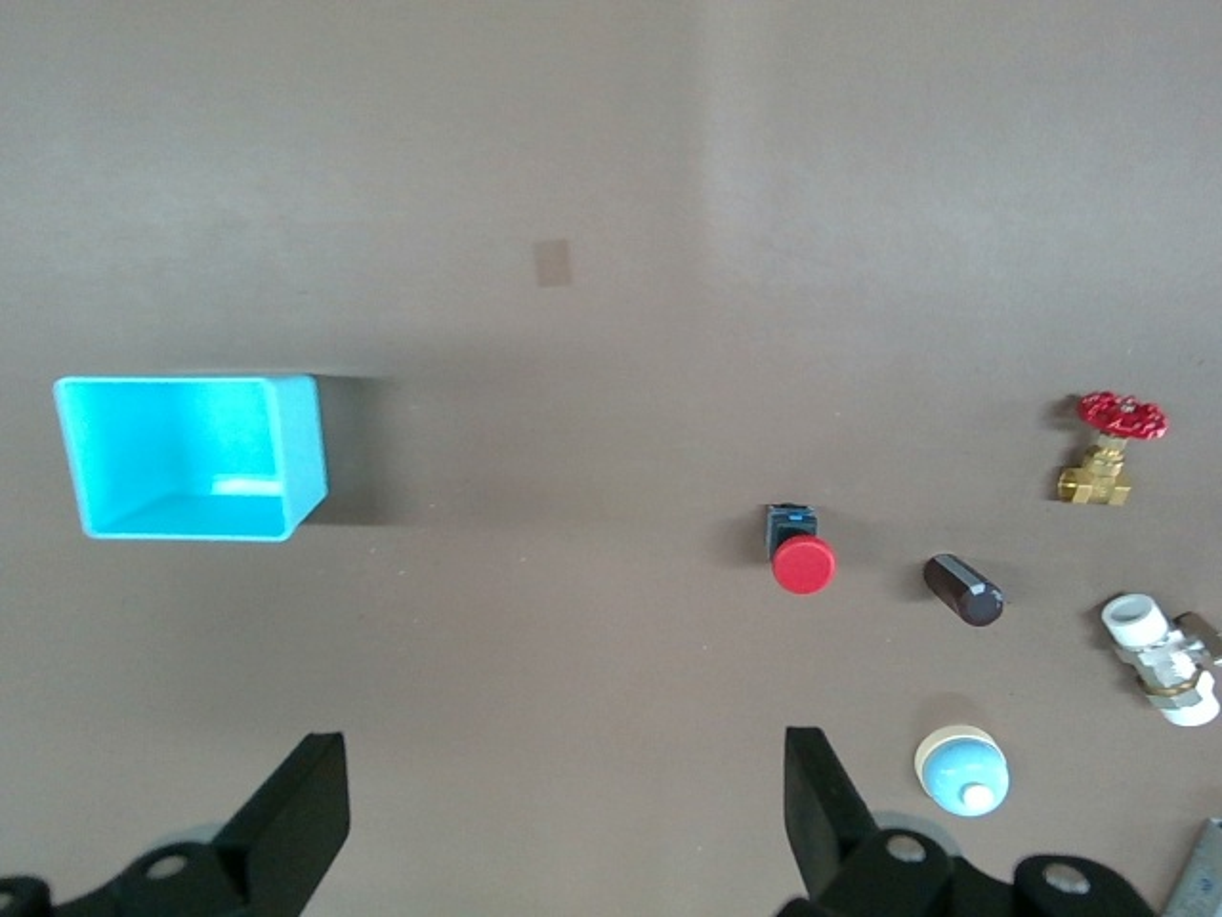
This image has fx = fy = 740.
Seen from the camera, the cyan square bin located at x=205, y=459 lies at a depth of 55.2 centimetres.
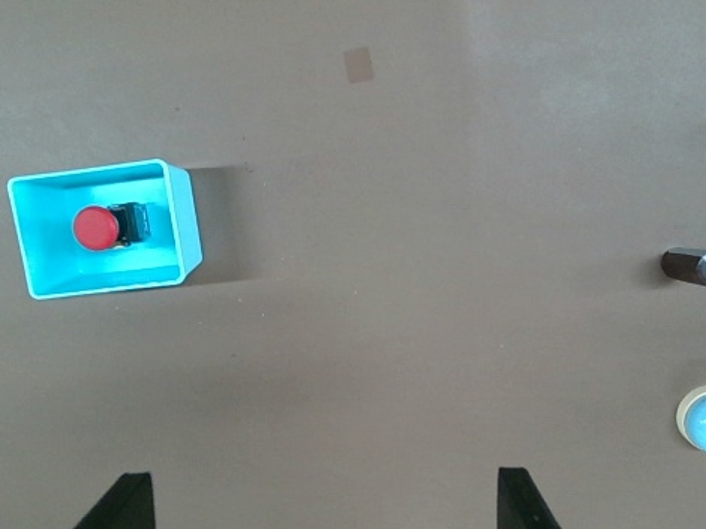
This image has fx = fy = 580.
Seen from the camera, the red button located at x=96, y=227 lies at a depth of 49.6 centimetres.
